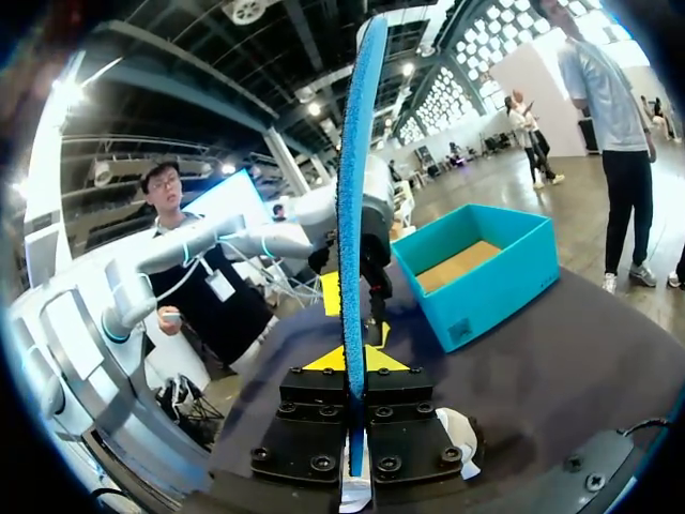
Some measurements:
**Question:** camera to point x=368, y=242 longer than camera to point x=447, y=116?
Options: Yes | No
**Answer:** No

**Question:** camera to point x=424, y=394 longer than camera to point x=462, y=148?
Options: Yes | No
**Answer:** No

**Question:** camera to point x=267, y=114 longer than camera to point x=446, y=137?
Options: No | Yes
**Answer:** No

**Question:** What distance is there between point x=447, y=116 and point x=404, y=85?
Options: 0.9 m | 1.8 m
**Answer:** 1.8 m

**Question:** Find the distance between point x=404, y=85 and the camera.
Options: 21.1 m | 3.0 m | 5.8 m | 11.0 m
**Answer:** 5.8 m

